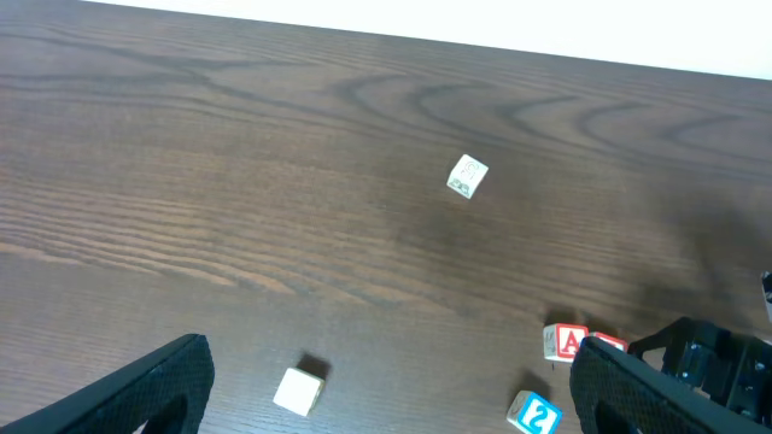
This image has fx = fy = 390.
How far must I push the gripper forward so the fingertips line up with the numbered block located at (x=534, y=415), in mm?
150 millimeters
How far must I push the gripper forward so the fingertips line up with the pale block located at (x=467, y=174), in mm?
318 millimeters
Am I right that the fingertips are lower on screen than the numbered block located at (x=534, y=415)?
no
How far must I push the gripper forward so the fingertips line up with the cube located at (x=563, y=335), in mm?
197 millimeters
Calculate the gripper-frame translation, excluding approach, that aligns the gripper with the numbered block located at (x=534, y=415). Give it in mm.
right: 123 millimeters; down: 221 millimeters
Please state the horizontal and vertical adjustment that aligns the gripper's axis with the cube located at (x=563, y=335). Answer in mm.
right: 157 millimeters; down: 177 millimeters
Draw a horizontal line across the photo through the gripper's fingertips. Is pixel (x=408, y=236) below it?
no
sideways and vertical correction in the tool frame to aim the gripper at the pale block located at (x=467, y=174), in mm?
right: 81 millimeters; down: 68 millimeters
